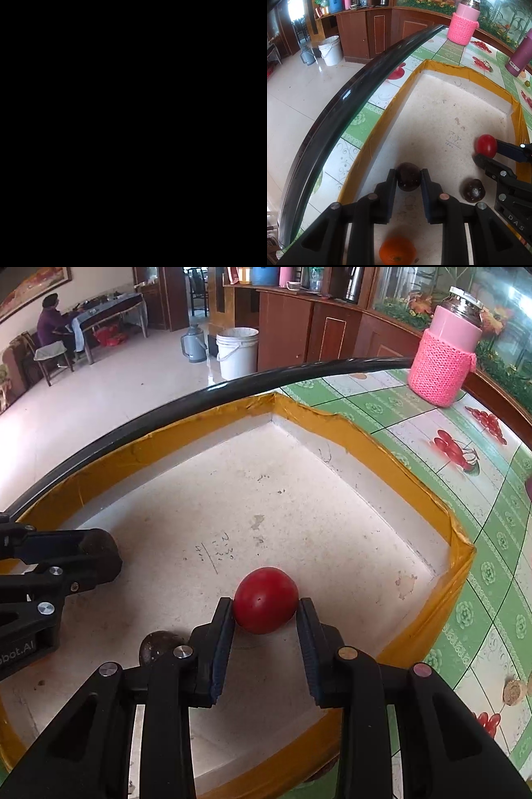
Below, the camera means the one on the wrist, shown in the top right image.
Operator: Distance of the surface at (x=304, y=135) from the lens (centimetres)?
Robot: approx. 92.3 centimetres
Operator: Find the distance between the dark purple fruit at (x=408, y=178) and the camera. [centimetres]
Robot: approx. 10.7 centimetres
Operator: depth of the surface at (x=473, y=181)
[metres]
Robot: approx. 0.109 metres
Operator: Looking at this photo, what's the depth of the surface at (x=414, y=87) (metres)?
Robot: approx. 0.175 metres
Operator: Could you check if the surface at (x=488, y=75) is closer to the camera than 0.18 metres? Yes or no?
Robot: no
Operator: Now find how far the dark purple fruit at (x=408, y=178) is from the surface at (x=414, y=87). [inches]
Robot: approx. 5.0 inches
